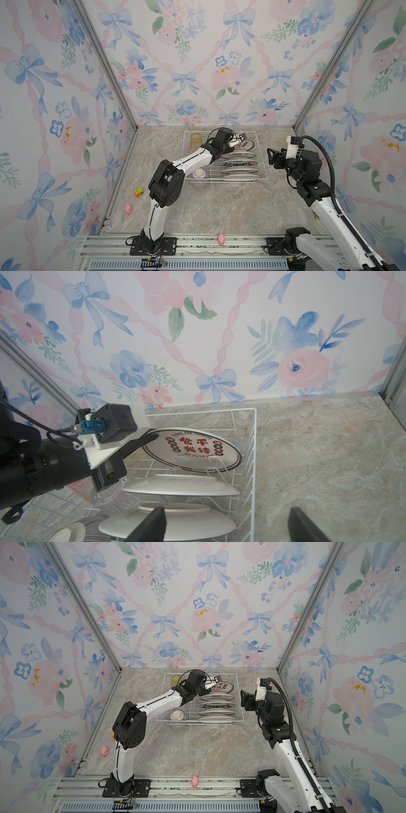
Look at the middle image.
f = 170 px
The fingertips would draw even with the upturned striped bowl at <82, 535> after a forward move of 0.13 meters.
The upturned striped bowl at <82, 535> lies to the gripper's left.
